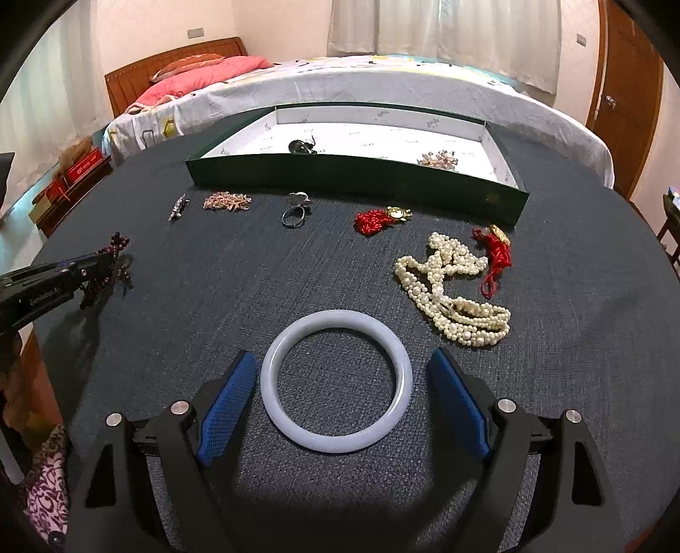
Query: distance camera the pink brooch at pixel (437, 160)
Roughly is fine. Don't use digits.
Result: Two hundred fifteen millimetres
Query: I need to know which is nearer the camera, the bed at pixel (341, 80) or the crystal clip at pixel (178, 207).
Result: The crystal clip
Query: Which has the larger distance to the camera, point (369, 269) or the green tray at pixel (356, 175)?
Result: The green tray at pixel (356, 175)
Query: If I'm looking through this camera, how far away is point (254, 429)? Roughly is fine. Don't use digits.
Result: One hundred millimetres
